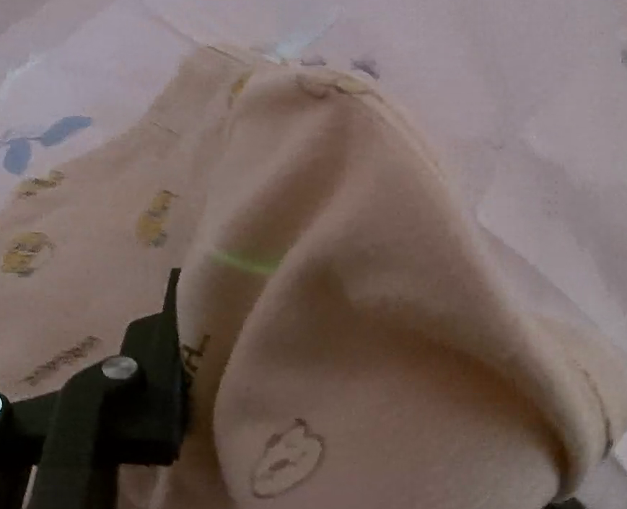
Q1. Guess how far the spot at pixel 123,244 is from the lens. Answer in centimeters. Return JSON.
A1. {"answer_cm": 16.4}

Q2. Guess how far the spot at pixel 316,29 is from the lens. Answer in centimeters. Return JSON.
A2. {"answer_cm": 21.3}

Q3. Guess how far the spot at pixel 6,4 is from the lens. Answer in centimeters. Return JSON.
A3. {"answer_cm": 36.7}

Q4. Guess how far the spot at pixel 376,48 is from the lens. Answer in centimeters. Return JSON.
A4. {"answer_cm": 19.5}

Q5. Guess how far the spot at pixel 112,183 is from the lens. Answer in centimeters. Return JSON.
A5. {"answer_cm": 18.3}

